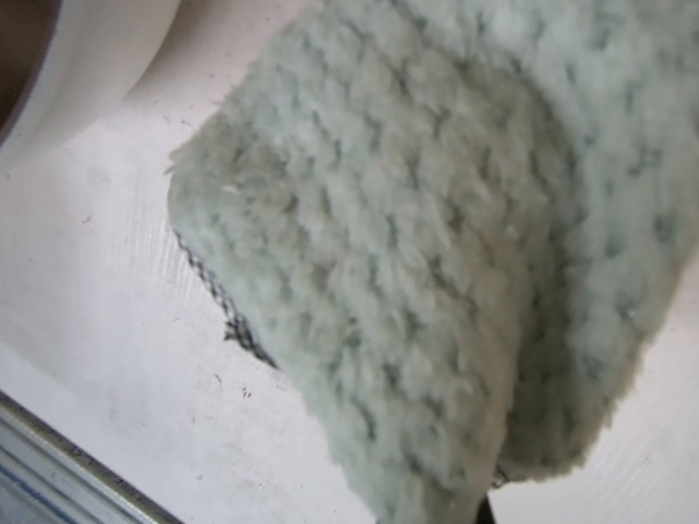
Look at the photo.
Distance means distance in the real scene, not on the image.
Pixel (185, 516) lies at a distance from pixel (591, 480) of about 28.4 centimetres.
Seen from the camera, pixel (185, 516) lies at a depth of 32.2 centimetres.
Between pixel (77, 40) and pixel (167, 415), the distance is 23.2 centimetres.
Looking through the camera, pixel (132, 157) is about 25.0 centimetres away.
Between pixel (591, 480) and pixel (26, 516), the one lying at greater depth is pixel (26, 516).
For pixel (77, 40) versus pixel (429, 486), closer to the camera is pixel (429, 486).
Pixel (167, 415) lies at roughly 30.0 centimetres from the camera.
